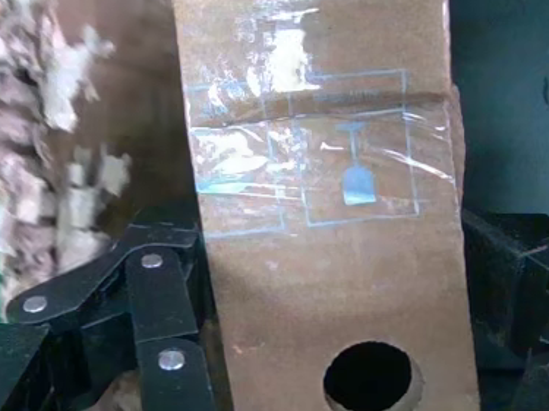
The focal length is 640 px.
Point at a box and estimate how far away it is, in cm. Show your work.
Position in the image: (314, 35)
Edges: (203, 216), (458, 195)
Span in the image = sqrt((458 - 203)**2 + (216 - 195)**2) = 256 px
True span ~ 5.3 cm
Depth = focal length * true span / span in the image = 640 * 5.3 / 256 = 13.2 cm
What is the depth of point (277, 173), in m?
0.131
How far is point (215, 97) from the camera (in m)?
0.130
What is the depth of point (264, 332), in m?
0.134
